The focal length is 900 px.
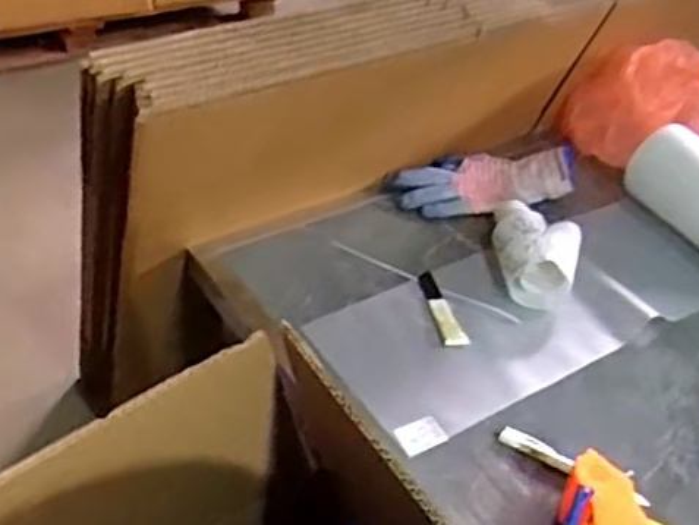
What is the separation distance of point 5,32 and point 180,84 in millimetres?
1365

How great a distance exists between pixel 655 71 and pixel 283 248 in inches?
19.27

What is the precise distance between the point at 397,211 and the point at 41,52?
123.2cm

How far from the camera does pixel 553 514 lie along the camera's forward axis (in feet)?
2.310

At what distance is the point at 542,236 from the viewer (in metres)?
0.900

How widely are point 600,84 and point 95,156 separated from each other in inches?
22.76

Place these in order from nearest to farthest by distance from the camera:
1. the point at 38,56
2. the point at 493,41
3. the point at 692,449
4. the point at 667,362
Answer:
the point at 692,449 → the point at 667,362 → the point at 493,41 → the point at 38,56

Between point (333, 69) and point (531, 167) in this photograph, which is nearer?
point (333, 69)

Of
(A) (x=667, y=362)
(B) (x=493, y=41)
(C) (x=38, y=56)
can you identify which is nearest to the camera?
(A) (x=667, y=362)

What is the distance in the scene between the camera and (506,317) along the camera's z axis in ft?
2.924

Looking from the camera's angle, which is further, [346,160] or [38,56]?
[38,56]

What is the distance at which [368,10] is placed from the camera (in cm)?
89.2

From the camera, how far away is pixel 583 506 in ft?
2.186

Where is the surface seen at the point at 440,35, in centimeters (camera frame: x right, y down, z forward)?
(8.9, -22.2, 88.0)

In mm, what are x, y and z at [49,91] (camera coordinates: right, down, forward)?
(-618, -352, 1882)

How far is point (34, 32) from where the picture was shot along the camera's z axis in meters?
1.964

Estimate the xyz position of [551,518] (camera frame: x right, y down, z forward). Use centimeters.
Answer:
(15.8, 20.0, 70.1)

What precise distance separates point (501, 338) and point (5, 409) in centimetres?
79.1

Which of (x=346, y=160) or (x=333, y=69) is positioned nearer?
(x=333, y=69)

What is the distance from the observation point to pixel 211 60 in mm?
826

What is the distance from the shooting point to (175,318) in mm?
963

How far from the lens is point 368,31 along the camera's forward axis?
2.808 feet

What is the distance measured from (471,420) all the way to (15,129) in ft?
4.482
